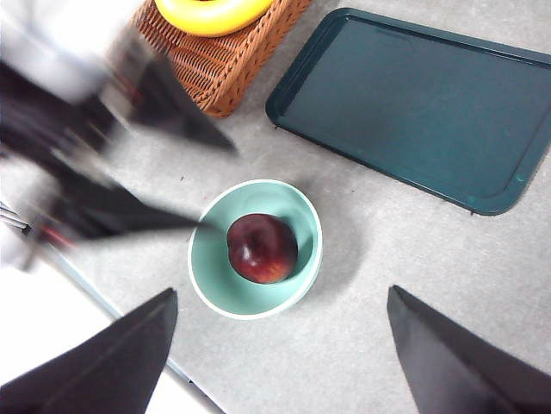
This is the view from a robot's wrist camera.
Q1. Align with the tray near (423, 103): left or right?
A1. That's right.

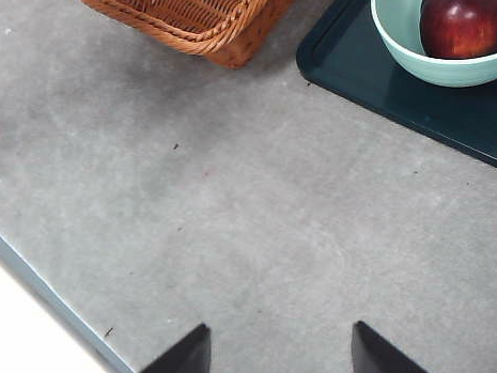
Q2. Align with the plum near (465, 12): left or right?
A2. That's right.

